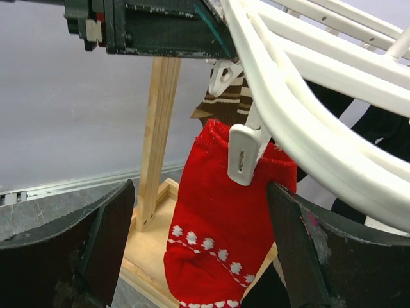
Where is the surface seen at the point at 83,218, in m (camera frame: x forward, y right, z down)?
(0.091, -0.044, 0.023)

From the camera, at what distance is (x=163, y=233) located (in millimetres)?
564

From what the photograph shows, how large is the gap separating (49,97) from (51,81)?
36 mm

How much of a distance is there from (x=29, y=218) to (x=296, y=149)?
61.0cm

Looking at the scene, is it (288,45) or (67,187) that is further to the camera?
(67,187)

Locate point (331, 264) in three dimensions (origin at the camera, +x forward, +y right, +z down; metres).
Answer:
(0.075, 0.039, 0.033)

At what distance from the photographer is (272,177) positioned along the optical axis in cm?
14.6

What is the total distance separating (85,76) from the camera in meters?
0.519

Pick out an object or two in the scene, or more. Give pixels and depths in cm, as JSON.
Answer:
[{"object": "white clip peg", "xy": [244, 154], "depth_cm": 13.0}]

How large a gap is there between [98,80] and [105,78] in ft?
0.048

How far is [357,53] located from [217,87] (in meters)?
0.123

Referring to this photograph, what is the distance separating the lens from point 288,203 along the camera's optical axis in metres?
0.111

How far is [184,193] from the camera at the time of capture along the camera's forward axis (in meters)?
0.187

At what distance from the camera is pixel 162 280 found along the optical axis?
0.485m

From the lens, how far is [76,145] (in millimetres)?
611

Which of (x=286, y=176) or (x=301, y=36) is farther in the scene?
(x=301, y=36)

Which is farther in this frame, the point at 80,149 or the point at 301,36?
the point at 80,149

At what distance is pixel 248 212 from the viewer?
165 mm
